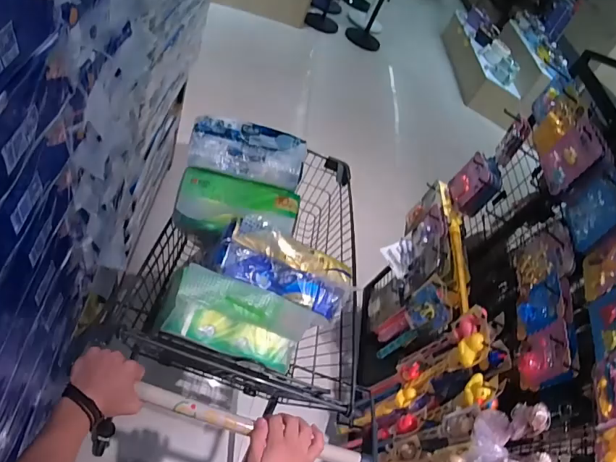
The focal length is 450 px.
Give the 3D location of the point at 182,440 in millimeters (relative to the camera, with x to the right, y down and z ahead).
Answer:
(-407, 710, 1351)

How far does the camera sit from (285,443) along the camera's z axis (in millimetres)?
582

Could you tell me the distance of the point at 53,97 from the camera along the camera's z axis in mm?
389

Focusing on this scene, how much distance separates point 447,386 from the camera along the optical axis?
114.8 centimetres

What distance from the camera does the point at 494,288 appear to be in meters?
1.447

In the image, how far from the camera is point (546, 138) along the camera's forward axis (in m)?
1.028

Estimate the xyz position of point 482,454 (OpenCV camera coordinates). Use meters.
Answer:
(0.386, 0.418, 0.782)

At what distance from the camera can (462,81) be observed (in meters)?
3.306

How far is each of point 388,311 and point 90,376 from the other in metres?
1.096

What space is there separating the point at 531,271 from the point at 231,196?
0.730 metres

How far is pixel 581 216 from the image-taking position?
85.5 cm

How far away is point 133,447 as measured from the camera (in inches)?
50.04

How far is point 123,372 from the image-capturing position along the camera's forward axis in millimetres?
531

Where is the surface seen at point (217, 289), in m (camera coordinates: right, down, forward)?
(-0.138, 0.090, 0.665)
